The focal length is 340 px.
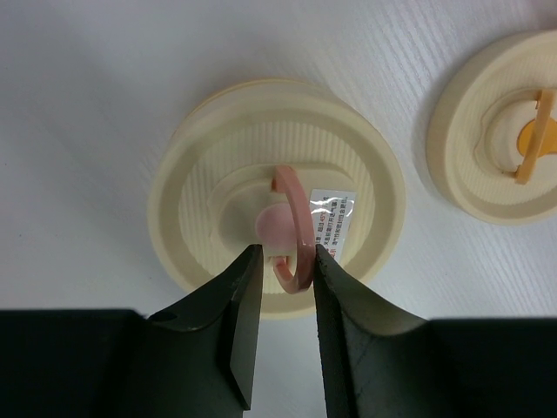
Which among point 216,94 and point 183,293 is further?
point 183,293

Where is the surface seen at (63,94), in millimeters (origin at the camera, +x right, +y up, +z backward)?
(-119, 63, -183)

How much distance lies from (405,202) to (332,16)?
0.352 ft

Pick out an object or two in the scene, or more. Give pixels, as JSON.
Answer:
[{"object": "pink ring", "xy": [296, 196]}]

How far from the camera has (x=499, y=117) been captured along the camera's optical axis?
0.642 feet

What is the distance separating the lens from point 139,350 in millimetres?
38

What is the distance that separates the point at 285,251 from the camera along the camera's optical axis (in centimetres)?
15.2

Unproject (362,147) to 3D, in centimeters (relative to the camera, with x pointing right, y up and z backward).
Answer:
(3.4, 2.6, -14.5)

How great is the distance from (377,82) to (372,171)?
0.07 meters

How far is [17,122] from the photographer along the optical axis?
0.19m

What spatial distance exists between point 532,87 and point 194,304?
21.9 cm

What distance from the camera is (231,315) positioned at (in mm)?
77

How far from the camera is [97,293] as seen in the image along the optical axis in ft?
0.77

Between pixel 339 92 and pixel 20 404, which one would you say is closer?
pixel 20 404

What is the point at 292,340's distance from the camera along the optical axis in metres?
0.27

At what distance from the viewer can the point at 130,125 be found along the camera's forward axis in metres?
0.19

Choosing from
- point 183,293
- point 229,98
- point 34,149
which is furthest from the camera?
point 183,293

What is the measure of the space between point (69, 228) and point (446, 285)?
26.9 centimetres
